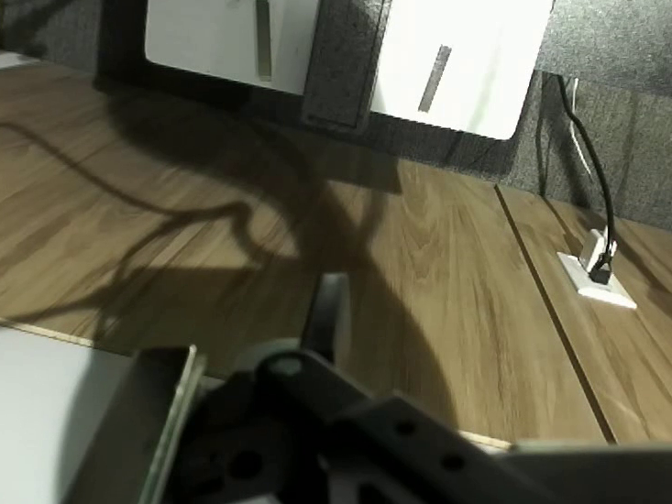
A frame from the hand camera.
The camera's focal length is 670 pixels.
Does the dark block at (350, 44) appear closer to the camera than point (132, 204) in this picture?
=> yes
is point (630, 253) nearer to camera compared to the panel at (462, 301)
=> no
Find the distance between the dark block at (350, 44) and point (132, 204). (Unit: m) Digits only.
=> 0.404
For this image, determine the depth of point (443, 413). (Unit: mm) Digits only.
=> 539
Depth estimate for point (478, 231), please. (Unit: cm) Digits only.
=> 97.9
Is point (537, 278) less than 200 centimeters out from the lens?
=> yes
